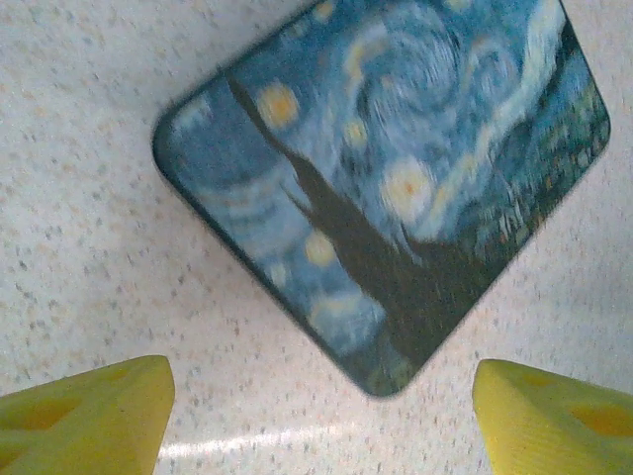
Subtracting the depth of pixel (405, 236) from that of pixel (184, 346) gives 4.5 cm.
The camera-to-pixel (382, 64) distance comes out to 13.2 cm.
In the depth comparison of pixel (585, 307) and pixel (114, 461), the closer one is pixel (114, 461).
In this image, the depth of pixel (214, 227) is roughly 11.6 cm.
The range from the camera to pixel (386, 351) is 14.1 cm.
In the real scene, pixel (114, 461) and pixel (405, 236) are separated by 10.8 cm, point to point.
